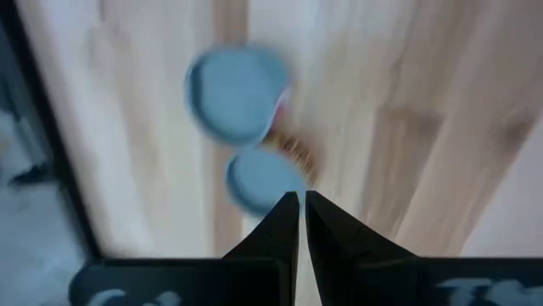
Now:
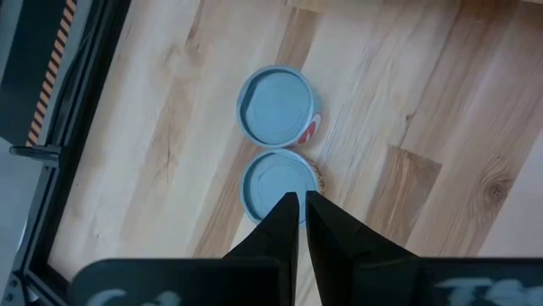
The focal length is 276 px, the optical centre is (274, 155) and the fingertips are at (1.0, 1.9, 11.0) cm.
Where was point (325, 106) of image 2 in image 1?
[293, 71]
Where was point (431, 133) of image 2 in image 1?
[427, 79]
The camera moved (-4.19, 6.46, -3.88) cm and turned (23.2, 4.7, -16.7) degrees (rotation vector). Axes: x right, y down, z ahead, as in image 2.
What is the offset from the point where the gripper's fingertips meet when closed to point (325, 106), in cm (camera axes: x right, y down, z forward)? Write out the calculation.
In image 1: (293, 71)
Lens distortion: small
Without the rotation = (293, 71) rotated by (-23.2, -4.7, 16.7) degrees = (277, 189)
Shift in y = 189 - 106 = 83 px
Pixels from centre = 189 - 155 = 34 px
Depth = (focal length · move down - pixels from centre · move ahead) / shift = (276 · 6.46 - 34 · (-3.88)) / 83 = (1782.96 - (-131.92)) / 83 = 1914.88 / 83 = 23.1 cm
Right of the camera = (x - centre x) · depth / focal length = (325 - 274) · 23.1 / 276 = 4.3 cm
Down from the camera = (y - centre y) · depth / focal length = (106 - 155) · 23.1 / 276 = -4.1 cm
From the fingertips = (right, down, depth) - fingertips = (4.3, -4.1, 23.1) - (1.0, 1.9, 11.0) = (3.3, -6.0, 12.1) cm
Between the fingers? no
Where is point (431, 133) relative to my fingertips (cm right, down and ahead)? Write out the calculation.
In image 1: (427, 79)
Lens distortion: small
Without the rotation = (427, 79) rotated by (-23.2, -4.7, 16.7) degrees = (398, 234)
Shift in y = 234 - 133 = 101 px
Pixels from centre = 234 - 155 = 79 px
Depth = (focal length · move down - pixels from centre · move ahead) / shift = (276 · 6.46 - 79 · (-3.88)) / 101 = (1782.96 - (-306.52)) / 101 = 2089.48 / 101 = 20.7 cm
Right of the camera = (x - centre x) · depth / focal length = (431 - 274) · 20.7 / 276 = 11.8 cm
Down from the camera = (y - centre y) · depth / focal length = (133 - 155) · 20.7 / 276 = -1.6 cm
From the fingertips = (right, down, depth) - fingertips = (11.8, -1.6, 20.7) - (1.0, 1.9, 11.0) = (10.8, -3.5, 9.7) cm
Between the fingers? no
